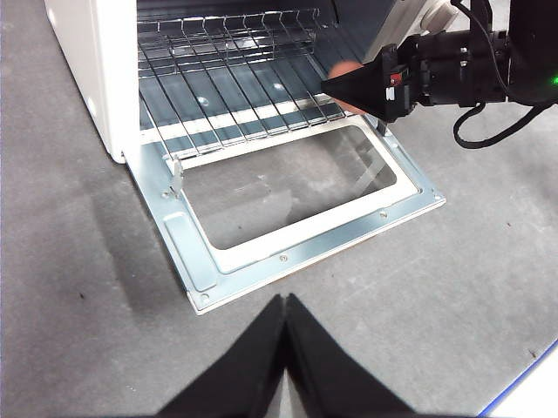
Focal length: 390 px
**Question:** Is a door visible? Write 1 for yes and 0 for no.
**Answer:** 1

